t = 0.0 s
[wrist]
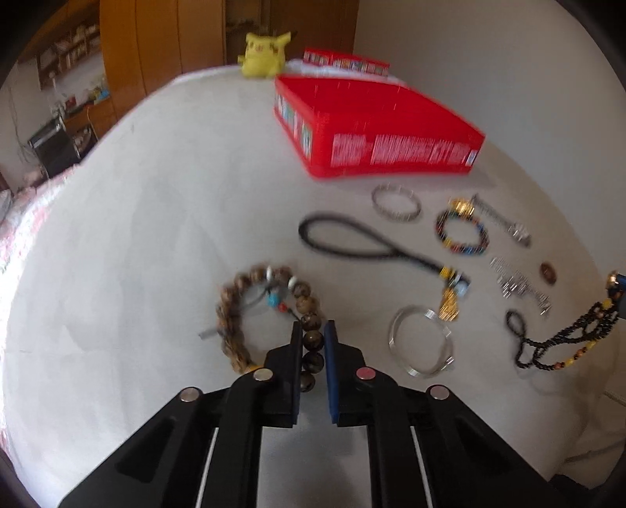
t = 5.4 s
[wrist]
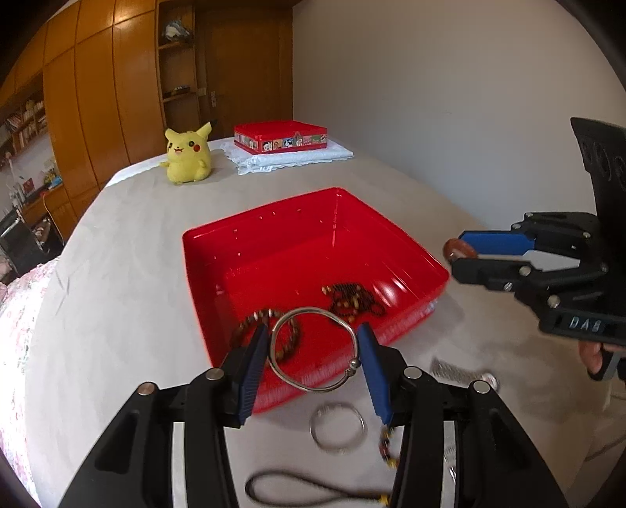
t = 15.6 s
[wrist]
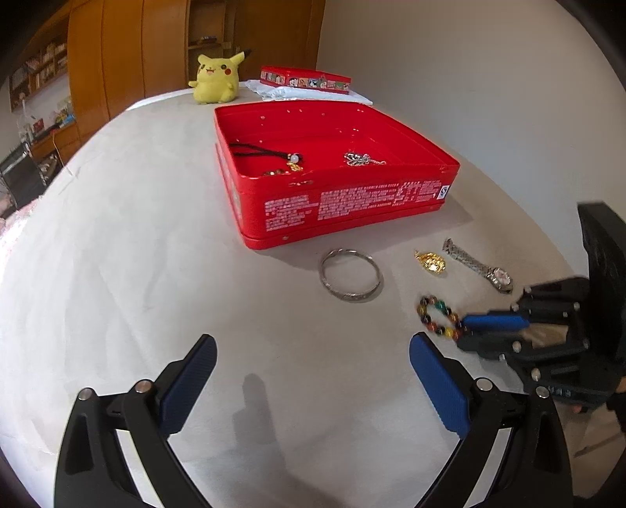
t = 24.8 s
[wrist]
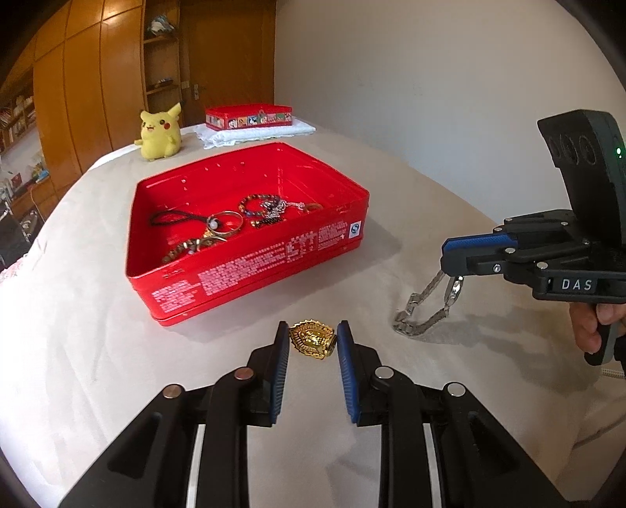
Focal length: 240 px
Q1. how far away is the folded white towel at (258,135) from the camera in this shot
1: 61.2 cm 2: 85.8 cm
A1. 1

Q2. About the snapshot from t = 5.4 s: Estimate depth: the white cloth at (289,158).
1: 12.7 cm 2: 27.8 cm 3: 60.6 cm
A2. 3

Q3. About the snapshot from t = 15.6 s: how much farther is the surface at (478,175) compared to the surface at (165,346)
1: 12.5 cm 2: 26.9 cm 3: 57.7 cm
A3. 2

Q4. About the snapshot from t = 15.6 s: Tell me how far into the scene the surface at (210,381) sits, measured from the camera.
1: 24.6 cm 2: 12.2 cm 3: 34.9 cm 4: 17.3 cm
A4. 2

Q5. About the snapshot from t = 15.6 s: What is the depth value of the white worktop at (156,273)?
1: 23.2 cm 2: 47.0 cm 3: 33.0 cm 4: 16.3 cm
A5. 4

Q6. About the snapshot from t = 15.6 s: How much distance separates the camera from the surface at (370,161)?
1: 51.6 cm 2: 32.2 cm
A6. 2

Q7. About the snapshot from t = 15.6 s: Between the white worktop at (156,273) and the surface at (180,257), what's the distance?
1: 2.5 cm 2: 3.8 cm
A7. 1

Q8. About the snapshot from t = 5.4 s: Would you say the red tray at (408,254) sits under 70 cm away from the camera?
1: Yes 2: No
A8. 1

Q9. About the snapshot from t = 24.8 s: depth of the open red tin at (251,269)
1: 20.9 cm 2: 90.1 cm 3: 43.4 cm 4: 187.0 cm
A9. 1

